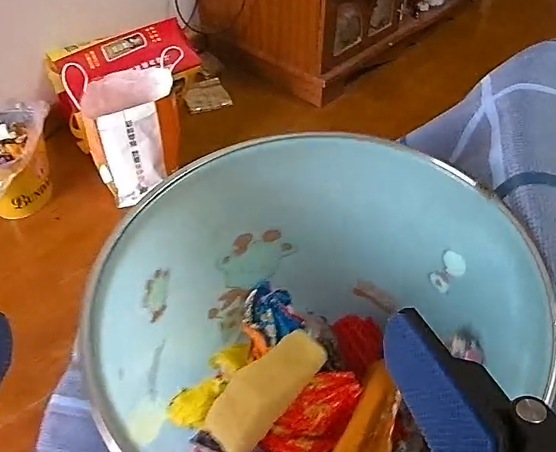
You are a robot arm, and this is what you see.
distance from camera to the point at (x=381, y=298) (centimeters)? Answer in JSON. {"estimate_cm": 34.3}
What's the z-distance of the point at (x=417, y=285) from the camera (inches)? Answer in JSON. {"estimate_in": 12.2}
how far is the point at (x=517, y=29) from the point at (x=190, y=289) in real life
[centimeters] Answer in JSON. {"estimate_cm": 211.9}
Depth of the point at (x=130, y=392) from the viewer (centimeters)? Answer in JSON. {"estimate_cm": 21.0}
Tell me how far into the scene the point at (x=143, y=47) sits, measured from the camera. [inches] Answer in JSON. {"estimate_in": 40.0}
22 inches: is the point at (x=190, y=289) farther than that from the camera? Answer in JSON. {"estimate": false}
